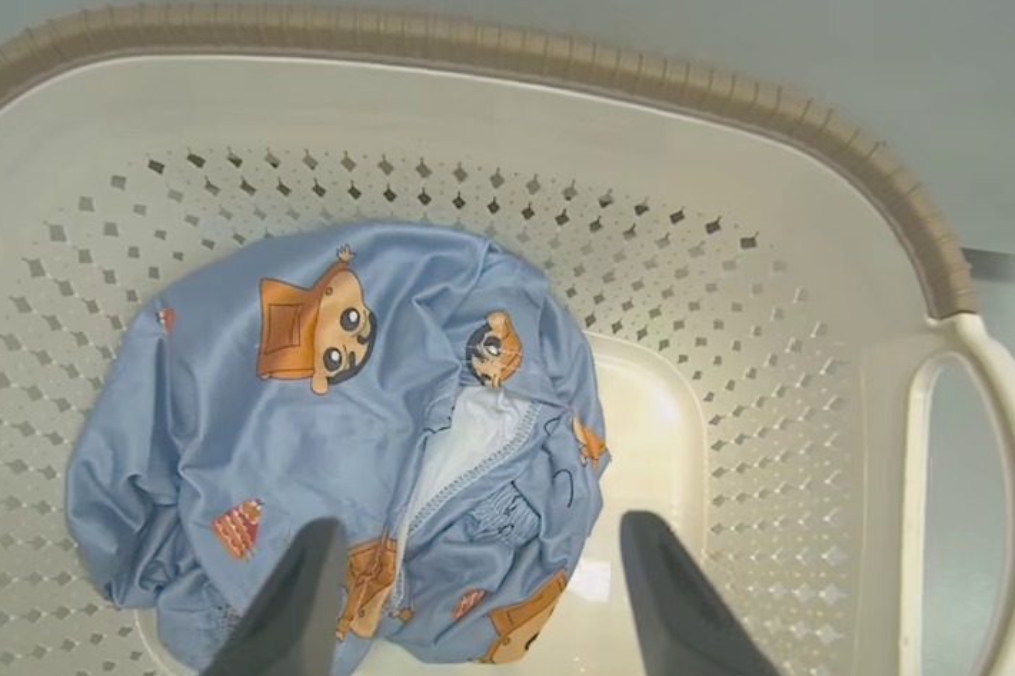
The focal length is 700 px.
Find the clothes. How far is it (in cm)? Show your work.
Position in the image: (315, 425)
Endpoints: (64, 479), (605, 425)
Size in the image = √((605 − 64)² + (479 − 425)²) = 544 px
Real size ≈ 20.6 cm
Depth = focal length × real size ÷ size in the image = 700 × 20.6 ÷ 544 = 26.5 cm
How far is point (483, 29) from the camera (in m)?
0.181
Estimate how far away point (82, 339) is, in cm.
23.4
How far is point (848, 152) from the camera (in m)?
0.183
